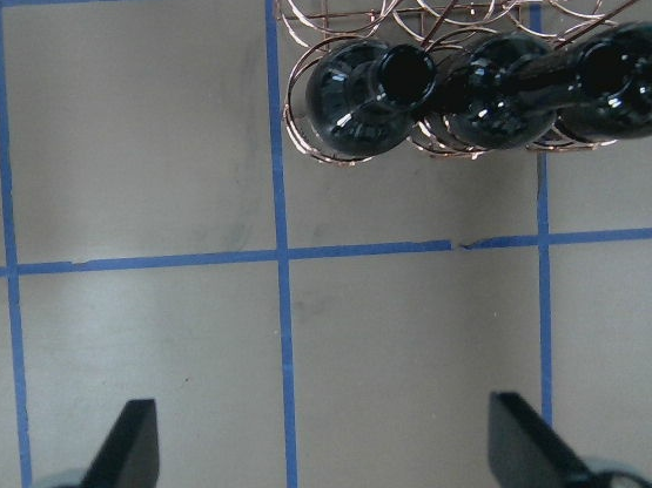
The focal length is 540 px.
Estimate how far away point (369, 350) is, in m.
0.496
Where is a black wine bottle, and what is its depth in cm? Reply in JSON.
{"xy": [368, 88], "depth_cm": 24.4}
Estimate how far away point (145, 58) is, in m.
0.482
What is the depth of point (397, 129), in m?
0.315
